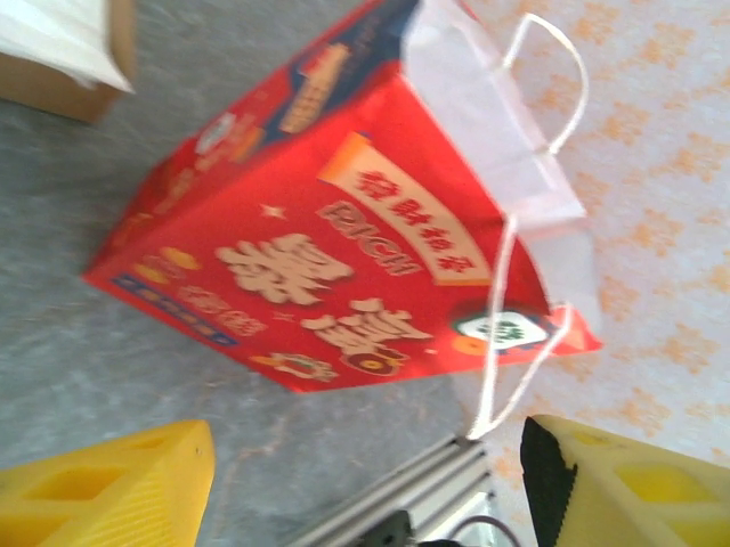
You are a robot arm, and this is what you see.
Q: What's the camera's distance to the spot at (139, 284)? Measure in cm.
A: Approx. 29.5 centimetres
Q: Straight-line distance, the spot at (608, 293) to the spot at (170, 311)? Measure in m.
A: Approx. 0.519 metres
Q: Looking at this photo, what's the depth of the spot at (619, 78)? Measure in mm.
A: Approx. 561 millimetres
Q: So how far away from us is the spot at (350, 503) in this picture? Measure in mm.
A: Approx. 444 millimetres
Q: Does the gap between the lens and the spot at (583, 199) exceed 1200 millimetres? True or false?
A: False
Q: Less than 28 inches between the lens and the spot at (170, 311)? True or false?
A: True
